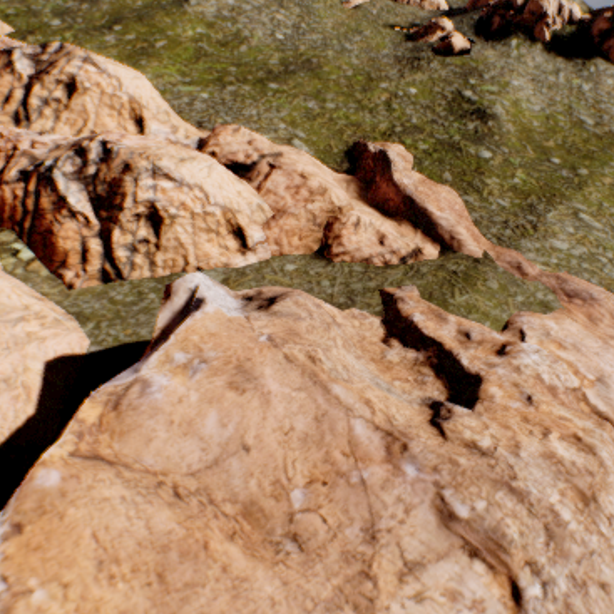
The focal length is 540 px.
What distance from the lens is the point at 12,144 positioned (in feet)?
120

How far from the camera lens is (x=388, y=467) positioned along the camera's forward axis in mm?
16917

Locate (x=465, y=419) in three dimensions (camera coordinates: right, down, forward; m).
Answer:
(5.72, 3.92, 18.58)

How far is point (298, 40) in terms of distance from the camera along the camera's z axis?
64971 millimetres

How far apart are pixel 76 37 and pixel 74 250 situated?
39134 millimetres

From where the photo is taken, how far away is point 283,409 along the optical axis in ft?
61.6

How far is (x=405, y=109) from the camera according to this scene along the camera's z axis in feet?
171

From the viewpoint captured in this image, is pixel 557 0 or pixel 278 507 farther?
pixel 557 0

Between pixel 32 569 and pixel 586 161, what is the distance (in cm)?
4821

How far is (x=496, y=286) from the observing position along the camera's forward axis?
3115cm

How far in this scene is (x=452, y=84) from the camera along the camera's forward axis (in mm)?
55619

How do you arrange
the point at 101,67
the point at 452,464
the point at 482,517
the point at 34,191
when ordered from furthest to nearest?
1. the point at 101,67
2. the point at 34,191
3. the point at 452,464
4. the point at 482,517

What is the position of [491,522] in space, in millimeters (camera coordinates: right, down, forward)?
(5262, 6036, 14878)

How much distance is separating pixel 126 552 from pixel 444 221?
90.5 feet

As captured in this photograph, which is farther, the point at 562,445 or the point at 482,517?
the point at 562,445

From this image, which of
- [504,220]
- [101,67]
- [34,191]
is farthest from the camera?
[101,67]

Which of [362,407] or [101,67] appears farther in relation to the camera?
[101,67]

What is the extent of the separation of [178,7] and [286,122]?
29.3m

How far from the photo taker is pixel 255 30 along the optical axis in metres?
65.3

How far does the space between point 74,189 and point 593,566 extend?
3199 centimetres

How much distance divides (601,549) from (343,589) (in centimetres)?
737

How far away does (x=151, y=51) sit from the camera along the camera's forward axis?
5918cm

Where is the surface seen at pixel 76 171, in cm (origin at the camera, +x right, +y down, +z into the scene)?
(-1324, -819, 3391)
